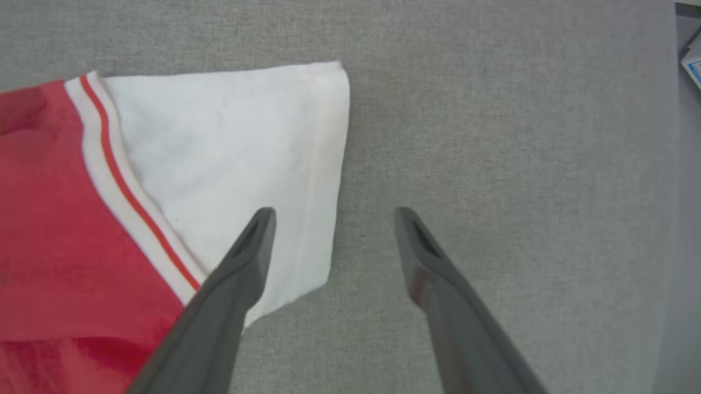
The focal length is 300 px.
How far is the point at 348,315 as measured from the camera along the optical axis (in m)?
0.172

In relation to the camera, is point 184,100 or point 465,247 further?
point 465,247

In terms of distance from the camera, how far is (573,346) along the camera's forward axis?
0.663ft

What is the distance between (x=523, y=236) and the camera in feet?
0.622

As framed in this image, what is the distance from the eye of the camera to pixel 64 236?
5.28 inches

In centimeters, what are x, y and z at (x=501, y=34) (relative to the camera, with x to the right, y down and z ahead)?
(9.2, -9.9, 18.6)

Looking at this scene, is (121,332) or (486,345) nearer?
(486,345)

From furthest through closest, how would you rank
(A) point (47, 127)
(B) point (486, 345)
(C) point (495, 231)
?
(C) point (495, 231), (A) point (47, 127), (B) point (486, 345)

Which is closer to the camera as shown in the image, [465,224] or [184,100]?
[184,100]

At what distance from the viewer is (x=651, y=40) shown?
8.42 inches

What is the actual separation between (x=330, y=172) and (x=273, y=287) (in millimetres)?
72

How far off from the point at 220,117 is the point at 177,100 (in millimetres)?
24

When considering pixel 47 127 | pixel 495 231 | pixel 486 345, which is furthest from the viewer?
pixel 495 231

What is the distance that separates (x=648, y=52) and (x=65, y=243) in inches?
14.98

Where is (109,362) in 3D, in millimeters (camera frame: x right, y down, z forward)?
(-122, 84, 140)

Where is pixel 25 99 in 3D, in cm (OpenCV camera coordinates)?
(-15.7, -4.7, 12.9)

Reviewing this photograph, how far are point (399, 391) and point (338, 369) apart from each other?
1.62 inches

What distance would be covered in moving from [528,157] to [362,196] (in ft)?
0.351

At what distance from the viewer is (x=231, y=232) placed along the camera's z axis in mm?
153

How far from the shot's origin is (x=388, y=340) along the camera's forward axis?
0.579ft

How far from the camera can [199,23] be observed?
0.157m

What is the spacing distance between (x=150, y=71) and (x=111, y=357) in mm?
150

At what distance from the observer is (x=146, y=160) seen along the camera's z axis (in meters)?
0.143
